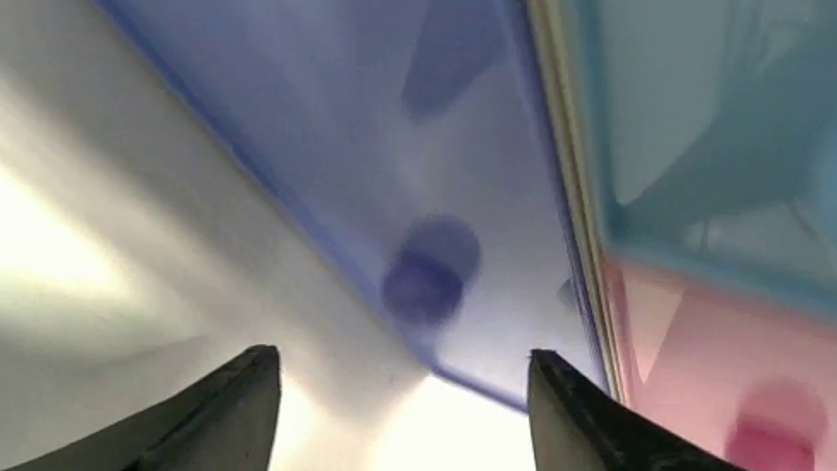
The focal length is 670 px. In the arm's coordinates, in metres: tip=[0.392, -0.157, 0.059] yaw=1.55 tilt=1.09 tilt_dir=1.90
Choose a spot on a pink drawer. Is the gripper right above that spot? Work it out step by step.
Pink drawer: pixel (747, 367)
Spot straight below the gripper: (246, 306)
Gap right in the image ≈ 0.022 m
Gap up in the image ≈ 0.010 m (as if seen from straight overhead; perspective puts the point's pixel below the landing spot)
Image right, in the arm's axes = (cos(yaw), sin(yaw)) = (cos(1.55), sin(1.55)) = (0.021, 1.000)
Image up, in the arm's axes = (-sin(yaw), cos(yaw)) = (-1.000, 0.021)
Move = gap right × image right + gap up × image up = 0.022 × (0.021, 1.000) + 0.010 × (-1.000, 0.021) = (-0.010, 0.022) m
Target = tip + move = (0.392, -0.157) + (-0.010, 0.022) = (0.382, -0.135) m
Length of the move = √((-0.010)² + 0.022²) = 0.024 m
Lined up (within 0.02 m)? 0.024 ≥ 0.02, so no
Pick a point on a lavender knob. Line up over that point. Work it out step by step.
Lavender knob: pixel (425, 281)
Spot straight below the gripper: (246, 306)
Gap right in the image ≈ 0.020 m
Gap up in the image ≈ 0.009 m
Image right, in the arm's axes = (cos(yaw), sin(yaw)) = (cos(1.55), sin(1.55)) = (0.021, 1.000)
Image up, in the arm's axes = (-sin(yaw), cos(yaw)) = (-1.000, 0.021)
Move = gap right × image right + gap up × image up = 0.020 × (0.021, 1.000) + 0.009 × (-1.000, 0.021) = (-0.009, 0.020) m
Target = tip + move = (0.392, -0.157) + (-0.009, 0.020) = (0.383, -0.137) m
Length of the move = √((-0.009)² + 0.020²) = 0.022 m
Lined up before moving (within 0.02 m)? 0.022 ≥ 0.02, so no
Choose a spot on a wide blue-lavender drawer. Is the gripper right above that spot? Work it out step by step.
Wide blue-lavender drawer: pixel (320, 59)
Spot straight below the gripper: (246, 306)
Gap right in the image ≈ -0.018 m (as if seen from straight overhead; perspective puts the point's pixel right of the landing spot)
Gap up in the image ≈ 0.071 m
Image right, in the arm's axes = (cos(yaw), sin(yaw)) = (cos(1.55), sin(1.55)) = (0.021, 1.000)
Image up, in the arm's axes = (-sin(yaw), cos(yaw)) = (-1.000, 0.021)
Move = gap right × image right + gap up × image up = -0.018 × (0.021, 1.000) + 0.071 × (-1.000, 0.021) = (-0.071, -0.017) m
Target = tip + move = (0.392, -0.157) + (-0.071, -0.017) = (0.321, -0.174) m
Length of the move = √((-0.071)² + (-0.017)²) = 0.073 m
Lined up (within 0.02 m)? 0.073 ≥ 0.02, so no
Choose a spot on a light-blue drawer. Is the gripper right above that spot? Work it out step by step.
Light-blue drawer: pixel (783, 59)
Spot straight below the gripper: (246, 306)
Gap right in the image ≈ -0.023 m (as if seen from straight overhead; perspective puts the point's pixel right of the landing spot)
Gap up in the image ≈ 0.079 m
Image right, in the arm's axes = (cos(yaw), sin(yaw)) = (cos(1.55), sin(1.55)) = (0.021, 1.000)
Image up, in the arm's axes = (-sin(yaw), cos(yaw)) = (-1.000, 0.021)
Move = gap right × image right + gap up × image up = -0.023 × (0.021, 1.000) + 0.079 × (-1.000, 0.021) = (-0.079, -0.021) m
Target = tip + move = (0.392, -0.157) + (-0.079, -0.021) = (0.313, -0.178) m
Length of the move = √((-0.079)² + (-0.021)²) = 0.082 m
Lined up (within 0.02 m)? 0.082 ≥ 0.02, so no
